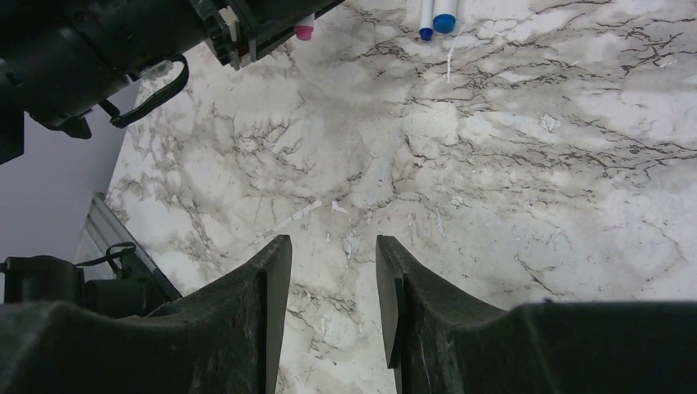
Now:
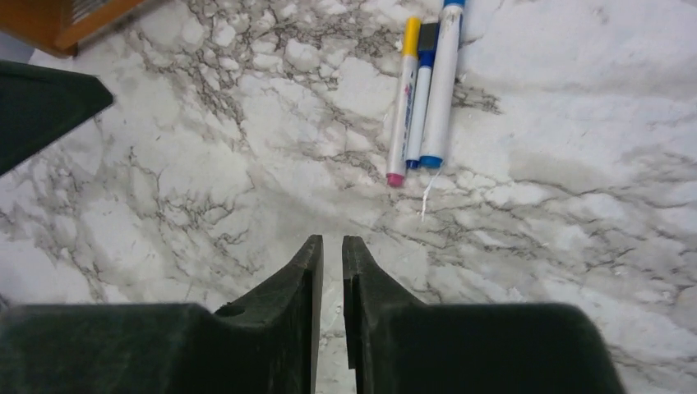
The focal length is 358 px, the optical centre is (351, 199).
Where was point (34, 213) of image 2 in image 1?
[154, 176]
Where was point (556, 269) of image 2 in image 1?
[590, 83]
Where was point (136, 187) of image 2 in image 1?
[219, 132]
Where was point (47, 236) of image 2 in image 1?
[163, 190]
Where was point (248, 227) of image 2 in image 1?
[301, 136]
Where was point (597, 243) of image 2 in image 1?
[636, 41]
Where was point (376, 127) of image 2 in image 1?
[400, 14]
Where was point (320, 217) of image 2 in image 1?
[359, 107]
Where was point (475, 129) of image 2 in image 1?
out of view
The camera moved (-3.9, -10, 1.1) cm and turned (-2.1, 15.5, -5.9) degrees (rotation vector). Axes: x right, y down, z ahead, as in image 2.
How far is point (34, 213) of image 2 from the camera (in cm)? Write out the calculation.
In image 1: (154, 176)
Lens distortion: small
Corrected for the turn = (154, 176) rotated by (2.1, -15.5, 5.9) degrees = (5, 126)
Shift in y = 126 - 213 = -87 px
Pixels from centre = 126 - 199 = -73 px
Depth = (focal length × move down - pixels from centre × move ahead) / shift = (358 × (-10) - (-73) × 1.1) / (-87) = (-3580 - (-80.3)) / (-87) = -3499.7 / (-87) = 40.2 cm
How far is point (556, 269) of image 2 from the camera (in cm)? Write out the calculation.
In image 1: (590, 83)
Lens distortion: small
Corrected for the turn = (590, 83) rotated by (2.1, -15.5, 5.9) degrees = (480, 102)
Shift in y = 102 - 269 = -167 px
Pixels from centre = 102 - 199 = -97 px
Depth = (focal length × move down - pixels from centre × move ahead) / shift = (358 × (-10) - (-97) × 1.1) / (-167) = (-3580 - (-106.7)) / (-167) = -3473.3 / (-167) = 20.8 cm
